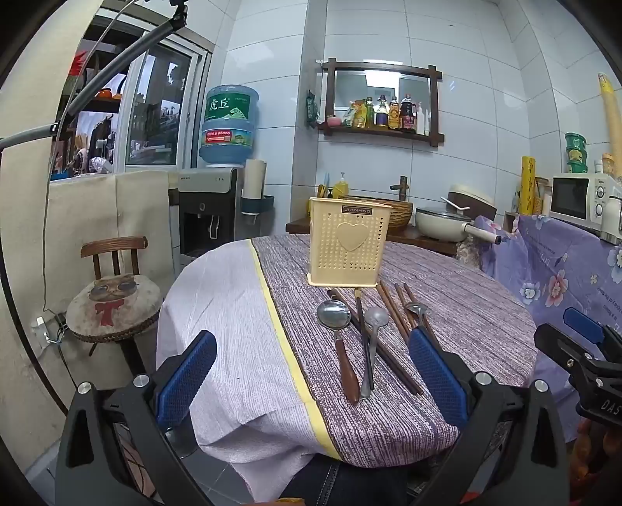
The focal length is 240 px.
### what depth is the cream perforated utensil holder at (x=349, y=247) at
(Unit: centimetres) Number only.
40.8

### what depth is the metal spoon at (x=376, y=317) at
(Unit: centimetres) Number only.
31.0

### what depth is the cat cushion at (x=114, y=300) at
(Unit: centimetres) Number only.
46.1

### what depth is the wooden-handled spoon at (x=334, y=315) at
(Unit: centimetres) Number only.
30.3

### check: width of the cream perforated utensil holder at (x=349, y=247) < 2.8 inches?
no

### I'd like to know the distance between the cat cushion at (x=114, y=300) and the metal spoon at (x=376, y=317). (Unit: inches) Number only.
24.6

